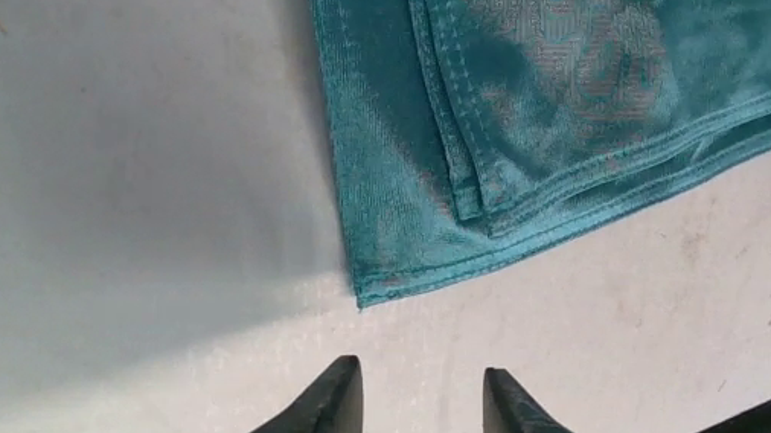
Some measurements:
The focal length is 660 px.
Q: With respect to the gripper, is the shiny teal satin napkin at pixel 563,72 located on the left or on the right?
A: Right.
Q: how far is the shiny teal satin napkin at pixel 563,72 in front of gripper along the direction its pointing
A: Around 75mm.
